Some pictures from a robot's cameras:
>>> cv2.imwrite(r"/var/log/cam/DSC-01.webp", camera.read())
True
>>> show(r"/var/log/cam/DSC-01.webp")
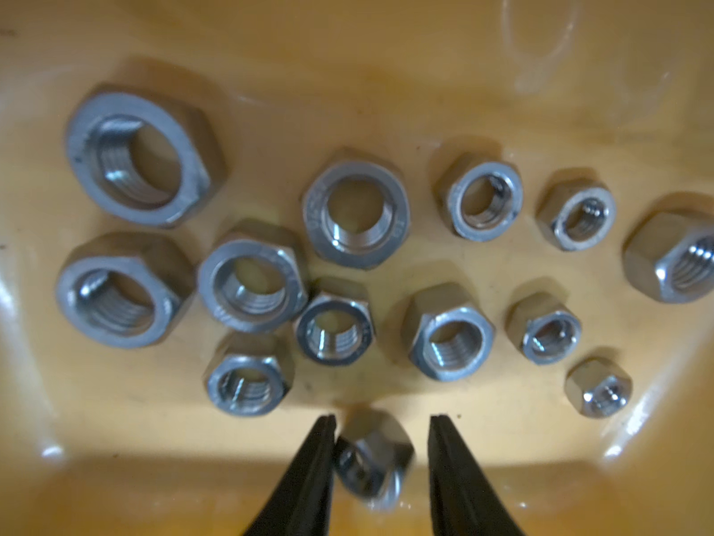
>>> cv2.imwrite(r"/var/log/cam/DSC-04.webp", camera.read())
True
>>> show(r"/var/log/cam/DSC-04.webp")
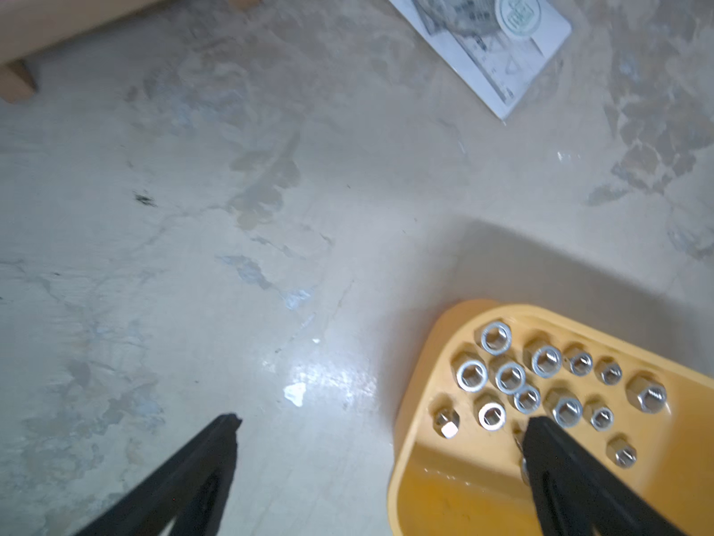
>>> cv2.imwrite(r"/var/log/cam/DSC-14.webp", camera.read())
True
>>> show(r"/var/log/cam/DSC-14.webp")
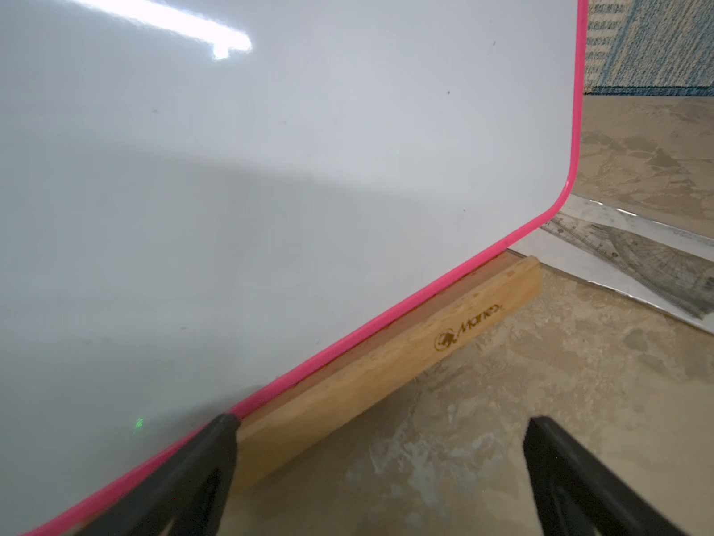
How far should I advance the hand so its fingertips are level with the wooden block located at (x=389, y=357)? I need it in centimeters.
2.4 centimeters
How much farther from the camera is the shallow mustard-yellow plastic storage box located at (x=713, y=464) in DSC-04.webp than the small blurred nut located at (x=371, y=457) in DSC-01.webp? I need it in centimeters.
13.2 centimeters
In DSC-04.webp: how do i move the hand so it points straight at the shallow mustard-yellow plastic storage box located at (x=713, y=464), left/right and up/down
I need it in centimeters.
24.5 centimeters right, 14.1 centimeters down
